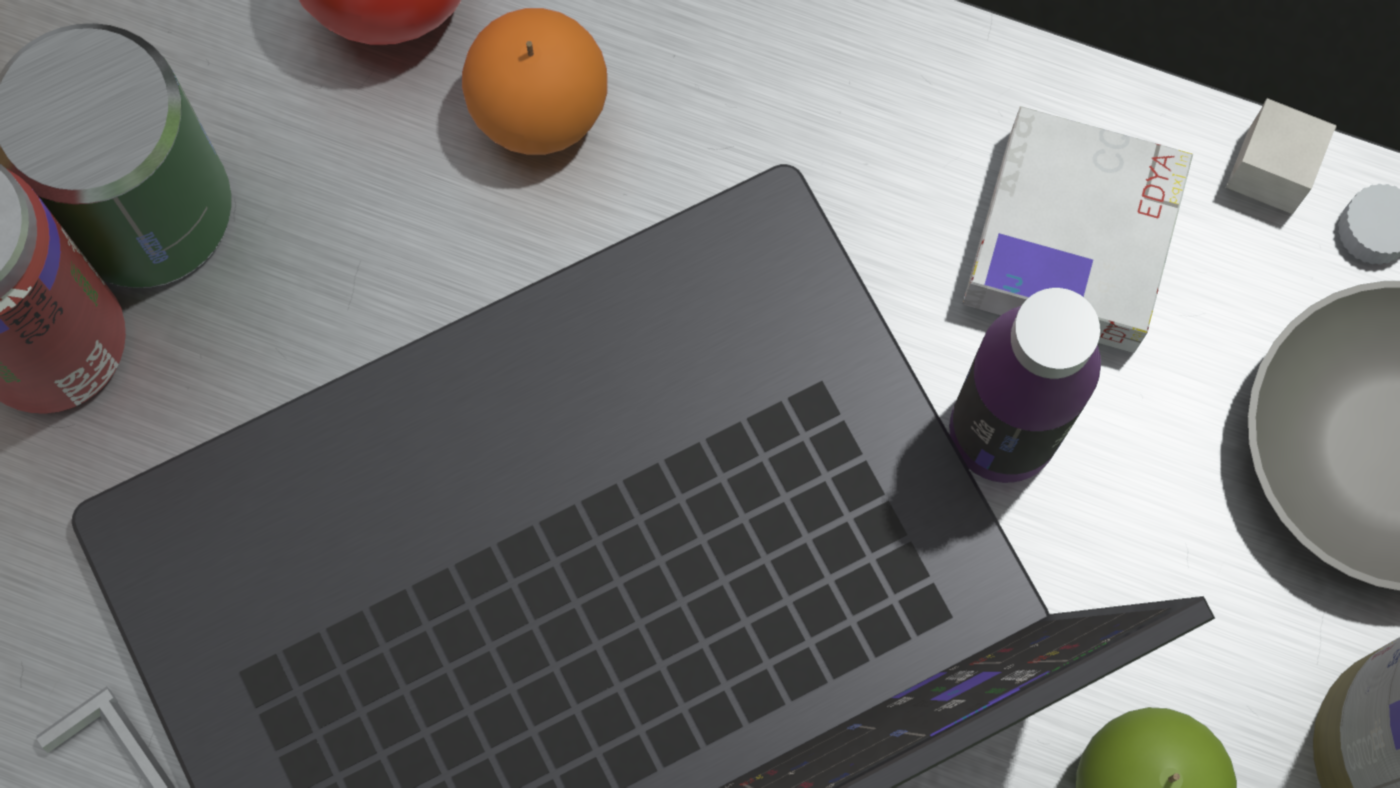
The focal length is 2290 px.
what's the real distance the bottle at (1027,386) to the laptop at (601,546) 19.4 centimetres
How much more distant than the bottle at (1027,386) is the surface at (375,202)? 14.1 centimetres
I'd like the distance from the camera to the surface at (955,676). 85.8 centimetres
The laptop at (601,546): less than 40 centimetres from camera? Yes or no? No
Need depth of the box at (1080,222) from the camera. 94.7 centimetres
The cap at (1372,224) is how far from the camera? 96.4 centimetres
